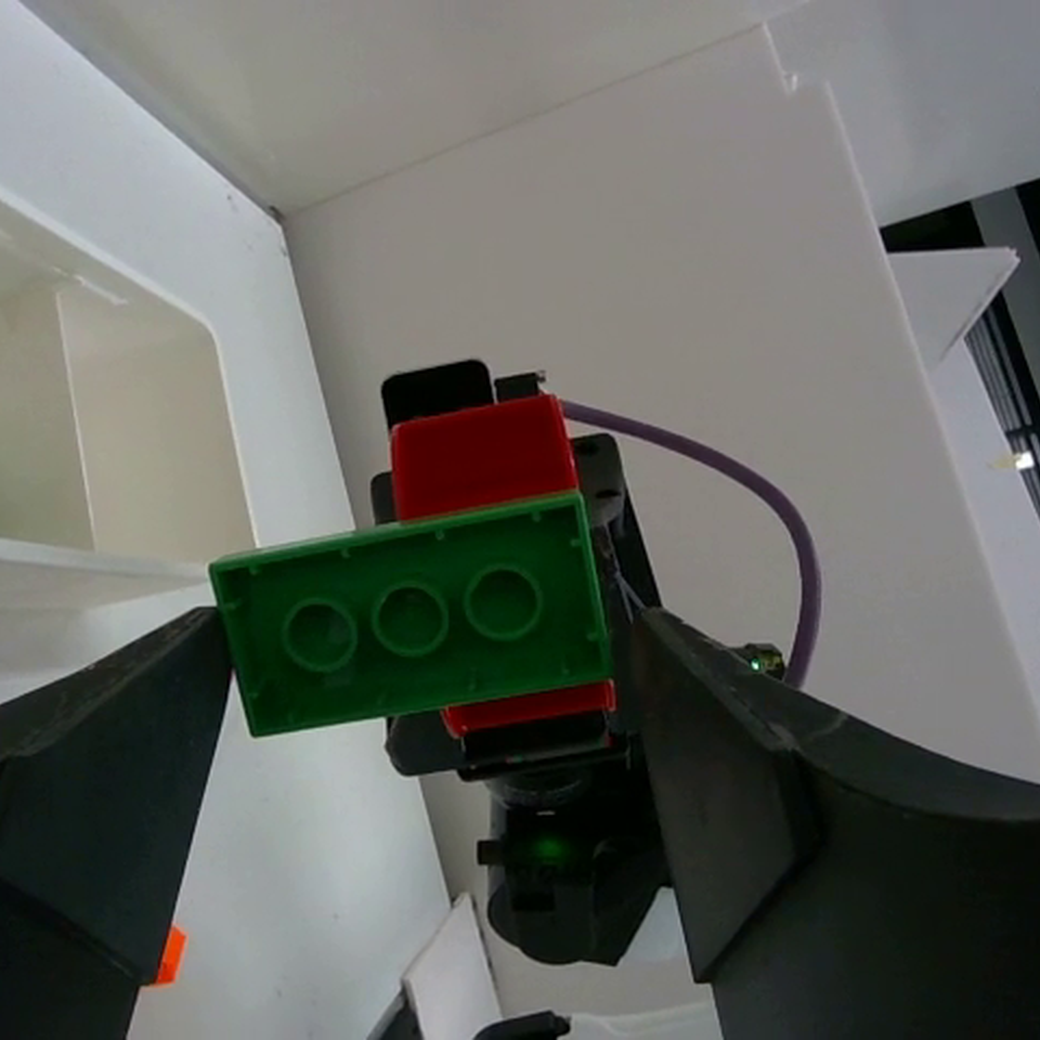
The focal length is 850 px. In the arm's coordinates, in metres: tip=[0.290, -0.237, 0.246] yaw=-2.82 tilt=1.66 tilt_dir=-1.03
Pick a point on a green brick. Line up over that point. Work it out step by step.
Green brick: at (399, 618)
Going straight down, the gripper lands: left of the picture
Offset right in the picture ≈ -0.011 m (measured parallel to the ground, though from here the point appears right of the landing spot)
Offset up in the picture ≈ -0.007 m
Picture right, in the arm's axes = (cos(yaw), sin(yaw)) = (cos(-2.82), sin(-2.82)) = (-0.949, -0.316)
Picture up, in the arm's axes = (-sin(yaw), cos(yaw)) = (0.316, -0.949)
Move = offset right × picture right + offset up × picture up = -0.011 × (-0.949, -0.316) + (-0.007) × (0.316, -0.949) = (0.008, 0.010) m
New position = tip + move = (0.290, -0.237) + (0.008, 0.010) = (0.298, -0.227) m
Distance to move = √(0.008² + 0.010²) = 0.013 m
Lined up before the move (within 0.02 m)? 0.013 < 0.02, so yes
